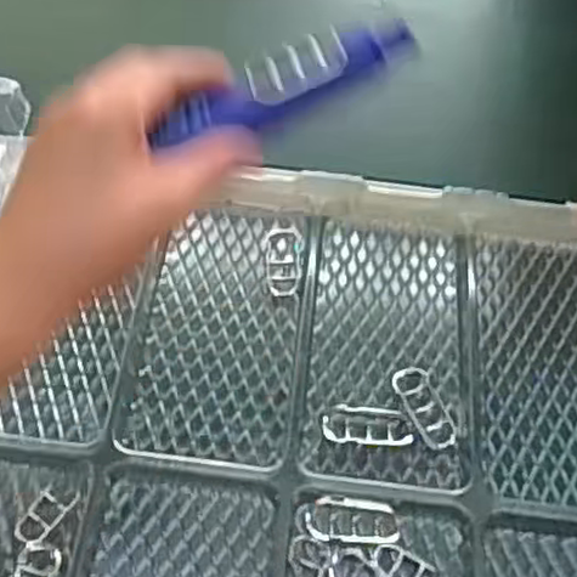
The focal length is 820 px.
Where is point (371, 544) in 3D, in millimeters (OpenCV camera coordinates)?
(45, 139, 460)

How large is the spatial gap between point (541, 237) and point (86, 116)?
0.370 meters

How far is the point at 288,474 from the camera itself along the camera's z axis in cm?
46.9

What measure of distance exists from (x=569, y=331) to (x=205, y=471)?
0.252 m

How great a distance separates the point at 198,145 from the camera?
0.382m

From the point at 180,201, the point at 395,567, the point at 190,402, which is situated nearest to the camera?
the point at 180,201

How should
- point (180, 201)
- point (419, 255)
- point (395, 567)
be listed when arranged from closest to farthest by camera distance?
point (180, 201) → point (395, 567) → point (419, 255)

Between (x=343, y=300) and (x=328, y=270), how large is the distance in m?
0.025

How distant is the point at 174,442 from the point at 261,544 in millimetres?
77

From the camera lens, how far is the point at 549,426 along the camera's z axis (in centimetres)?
50.6

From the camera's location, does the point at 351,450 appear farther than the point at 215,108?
Yes

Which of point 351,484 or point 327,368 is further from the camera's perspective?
point 327,368

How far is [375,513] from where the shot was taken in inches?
18.40

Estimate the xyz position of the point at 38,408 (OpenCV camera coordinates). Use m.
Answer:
(-0.149, 0.071, 0.492)

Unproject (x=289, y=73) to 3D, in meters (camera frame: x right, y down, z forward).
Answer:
(0.001, -0.107, 0.397)

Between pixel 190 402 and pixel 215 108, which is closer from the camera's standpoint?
pixel 215 108

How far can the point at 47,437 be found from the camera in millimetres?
482

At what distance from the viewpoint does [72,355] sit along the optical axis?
1.682ft

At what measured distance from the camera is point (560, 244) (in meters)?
0.577

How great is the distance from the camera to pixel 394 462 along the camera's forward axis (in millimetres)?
487

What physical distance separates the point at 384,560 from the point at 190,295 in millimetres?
202

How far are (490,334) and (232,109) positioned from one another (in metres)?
0.250

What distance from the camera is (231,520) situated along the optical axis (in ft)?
1.534
